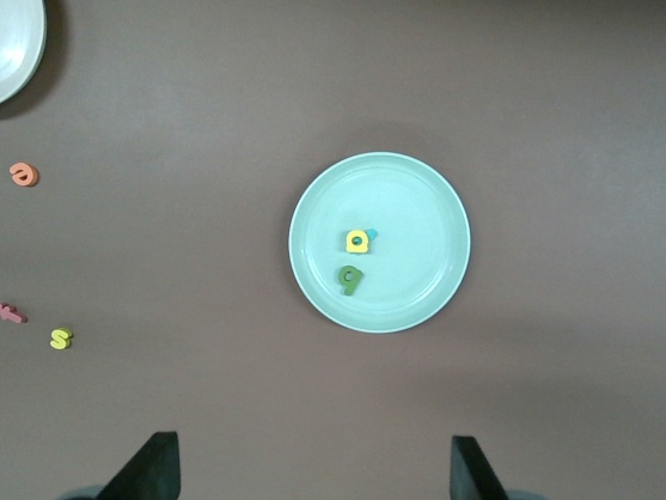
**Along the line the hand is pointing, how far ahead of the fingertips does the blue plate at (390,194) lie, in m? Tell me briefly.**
Roughly 0.366 meters ahead of the tips.

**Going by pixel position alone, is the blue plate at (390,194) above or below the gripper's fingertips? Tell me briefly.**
In the photo, the blue plate at (390,194) is above the gripper's fingertips.

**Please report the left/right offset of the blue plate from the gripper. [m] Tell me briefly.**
It's 0.059 meters right.

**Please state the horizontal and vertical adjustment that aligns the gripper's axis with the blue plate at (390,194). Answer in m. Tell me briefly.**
Go 0.059 meters right and 0.110 meters up.

